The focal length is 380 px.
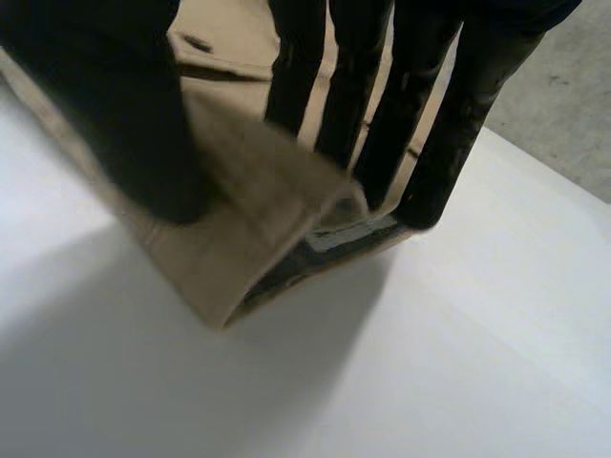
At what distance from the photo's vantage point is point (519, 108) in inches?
23.48

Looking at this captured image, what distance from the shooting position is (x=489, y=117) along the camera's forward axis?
61.8cm

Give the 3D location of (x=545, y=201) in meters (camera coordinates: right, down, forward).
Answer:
(0.314, -0.031, 0.481)

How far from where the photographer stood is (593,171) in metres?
0.590

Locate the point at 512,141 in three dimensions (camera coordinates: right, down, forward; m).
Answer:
(0.347, -0.139, 0.616)

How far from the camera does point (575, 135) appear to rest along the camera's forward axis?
1.908 feet

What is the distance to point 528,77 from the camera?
22.64 inches

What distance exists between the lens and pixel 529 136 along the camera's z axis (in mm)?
607

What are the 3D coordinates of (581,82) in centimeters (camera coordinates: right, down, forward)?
(41.4, -21.2, 55.1)

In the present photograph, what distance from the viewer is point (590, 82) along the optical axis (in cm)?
54.7

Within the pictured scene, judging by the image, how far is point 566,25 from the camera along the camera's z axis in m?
0.533

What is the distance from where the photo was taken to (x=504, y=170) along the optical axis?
0.505 m
